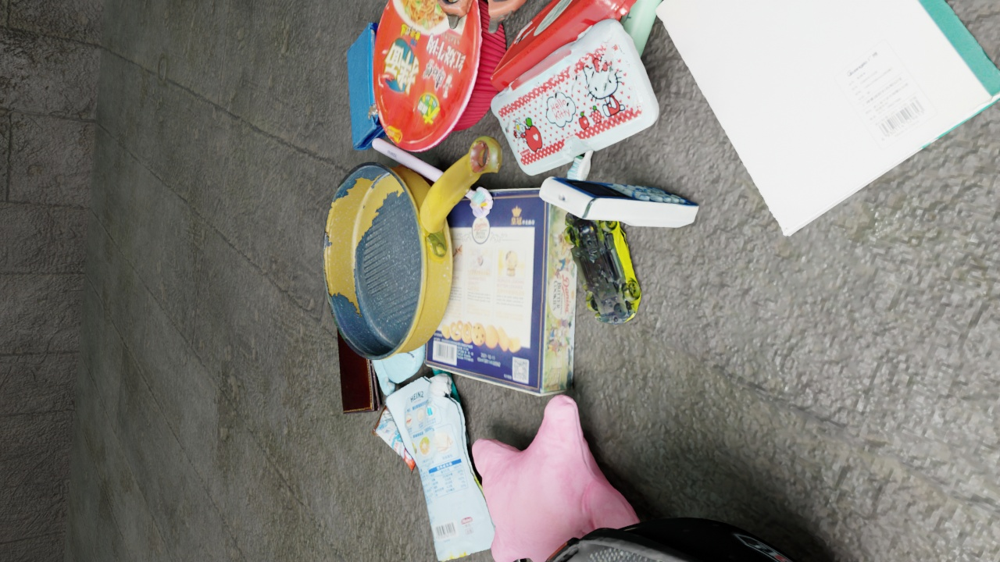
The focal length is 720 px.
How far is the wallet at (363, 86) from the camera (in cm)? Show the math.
Edge pixels: (361, 33), (369, 148)
Actual size ≈ 14.1 cm
Size in the image = √((369 - 361)² + (148 - 33)²) = 115 px
Distance = focal length · actual size / size in the image = 720 · 14.1 / 115 = 88.3 cm
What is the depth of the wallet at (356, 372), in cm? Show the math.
Edge pixels: (337, 332), (343, 413)
Actual size ≈ 10.5 cm
Size in the image = √((343 - 337)² + (413 - 332)²) = 81 px
Distance = focal length · actual size / size in the image = 720 · 10.5 / 81 = 93.3 cm
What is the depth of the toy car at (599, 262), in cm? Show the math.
Edge pixels: (591, 220), (621, 323)
Actual size ≈ 8.9 cm
Size in the image = √((621 - 591)² + (323 - 220)²) = 107 px
Distance = focal length · actual size / size in the image = 720 · 8.9 / 107 = 59.9 cm
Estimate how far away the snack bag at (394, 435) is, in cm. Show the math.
Edge pixels: (382, 409), (413, 469)
Actual size ≈ 8.0 cm
Size in the image = √((413 - 382)² + (469 - 409)²) = 68 px
Distance = focal length · actual size / size in the image = 720 · 8.0 / 68 = 84.7 cm
